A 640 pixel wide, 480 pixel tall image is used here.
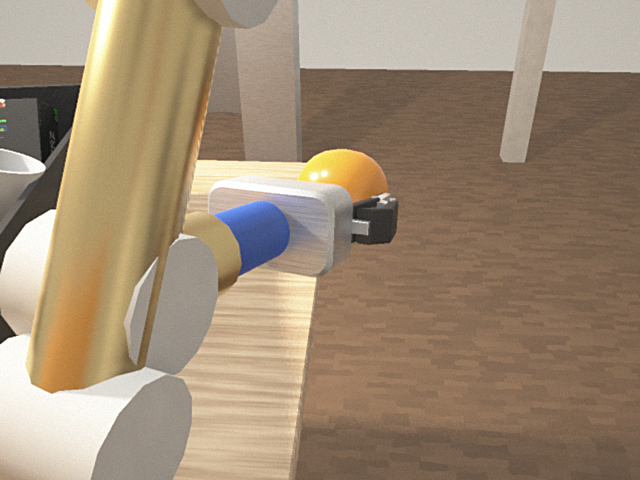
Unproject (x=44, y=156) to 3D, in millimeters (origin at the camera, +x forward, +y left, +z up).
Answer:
(680, 331, 100)

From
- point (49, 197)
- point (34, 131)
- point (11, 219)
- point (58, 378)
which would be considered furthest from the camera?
point (34, 131)

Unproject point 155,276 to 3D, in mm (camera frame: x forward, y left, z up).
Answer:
(231, 67, -15)

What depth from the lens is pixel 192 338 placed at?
26.9 cm

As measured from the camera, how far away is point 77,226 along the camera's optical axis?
0.717 ft

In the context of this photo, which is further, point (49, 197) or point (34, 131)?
point (34, 131)

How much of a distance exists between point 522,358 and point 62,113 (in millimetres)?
1562

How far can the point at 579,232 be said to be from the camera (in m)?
2.50

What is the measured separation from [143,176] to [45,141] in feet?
1.78

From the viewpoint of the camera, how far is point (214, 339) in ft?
1.90

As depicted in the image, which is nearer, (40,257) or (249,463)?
(40,257)

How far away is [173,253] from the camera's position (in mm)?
240

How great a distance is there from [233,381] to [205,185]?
0.43 m

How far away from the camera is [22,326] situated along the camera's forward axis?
0.25 metres

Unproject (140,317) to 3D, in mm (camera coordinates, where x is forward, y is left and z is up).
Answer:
(228, 72, -31)

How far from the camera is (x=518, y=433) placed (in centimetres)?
158.0

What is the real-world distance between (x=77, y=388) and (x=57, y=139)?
1.947 feet

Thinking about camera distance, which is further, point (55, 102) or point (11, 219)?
point (55, 102)

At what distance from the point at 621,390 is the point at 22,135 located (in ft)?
5.70

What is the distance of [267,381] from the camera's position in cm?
52.8

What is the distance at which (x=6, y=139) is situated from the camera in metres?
0.67

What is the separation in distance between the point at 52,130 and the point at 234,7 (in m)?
0.57

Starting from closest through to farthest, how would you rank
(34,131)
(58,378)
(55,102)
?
(58,378) < (34,131) < (55,102)
